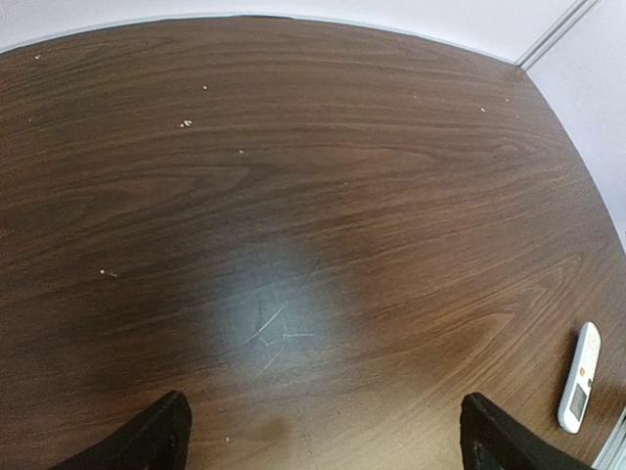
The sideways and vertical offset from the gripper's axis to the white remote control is 28.4cm to the right and 18.1cm down.
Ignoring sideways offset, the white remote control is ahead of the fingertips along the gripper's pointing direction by 11.2cm.
